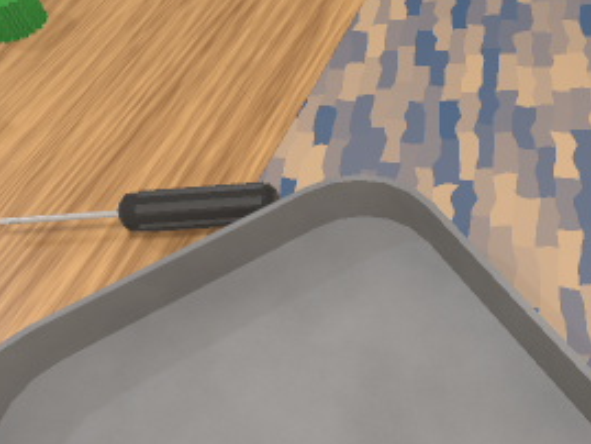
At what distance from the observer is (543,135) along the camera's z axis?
32.8 centimetres

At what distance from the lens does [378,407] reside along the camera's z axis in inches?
9.65

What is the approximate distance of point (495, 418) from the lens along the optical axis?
0.233 m

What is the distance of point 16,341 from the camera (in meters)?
0.269

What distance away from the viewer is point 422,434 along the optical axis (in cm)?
23.5
